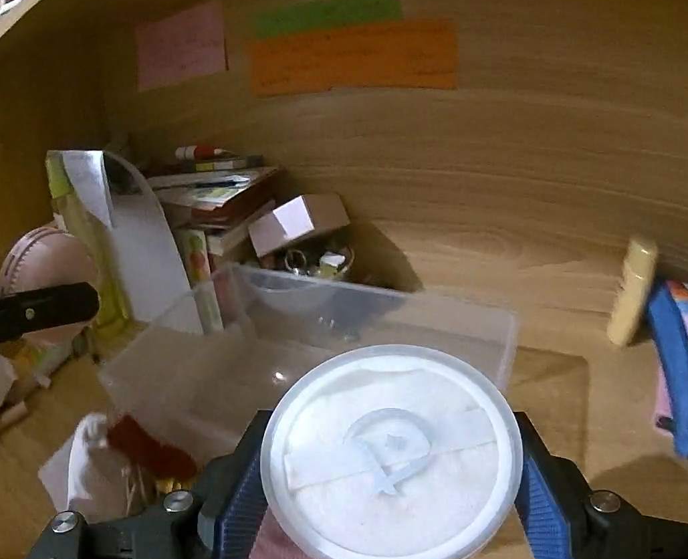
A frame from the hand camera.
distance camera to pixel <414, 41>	313 mm
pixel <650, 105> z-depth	251 mm
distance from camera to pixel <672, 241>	292 mm
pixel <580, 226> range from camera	332 mm
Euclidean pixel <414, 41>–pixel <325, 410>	328 mm
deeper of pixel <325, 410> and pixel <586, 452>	pixel <586, 452>
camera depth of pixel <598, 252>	334 mm
